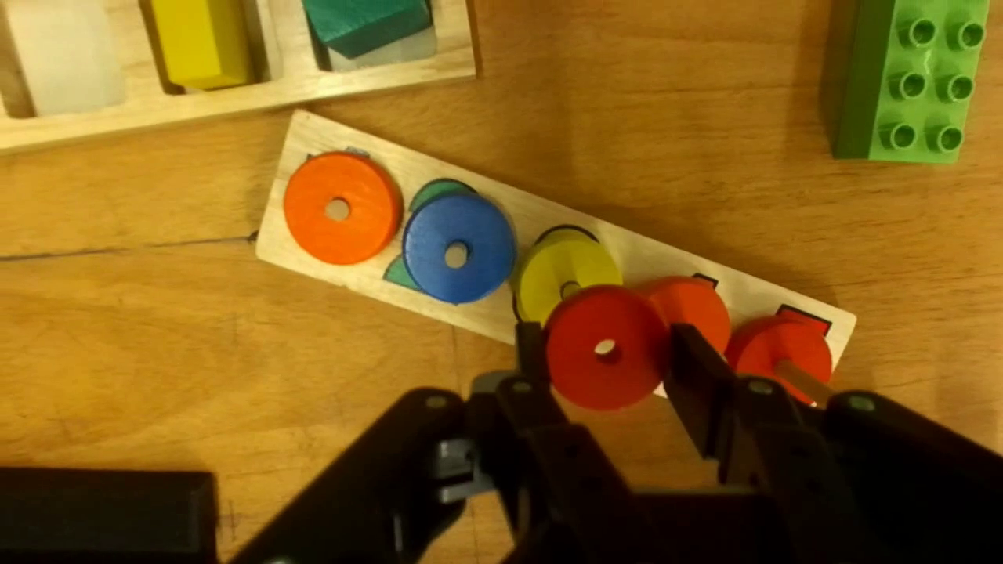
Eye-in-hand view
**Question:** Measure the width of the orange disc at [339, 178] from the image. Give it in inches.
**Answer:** 1.5 inches

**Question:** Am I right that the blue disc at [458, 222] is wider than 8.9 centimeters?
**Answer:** no

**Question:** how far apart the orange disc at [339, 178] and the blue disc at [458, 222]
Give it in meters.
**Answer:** 0.041 meters

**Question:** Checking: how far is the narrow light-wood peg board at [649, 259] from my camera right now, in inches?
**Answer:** 8.1 inches

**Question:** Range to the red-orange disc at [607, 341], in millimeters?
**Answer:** 162 millimeters

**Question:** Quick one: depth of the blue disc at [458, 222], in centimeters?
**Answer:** 18.9 centimeters

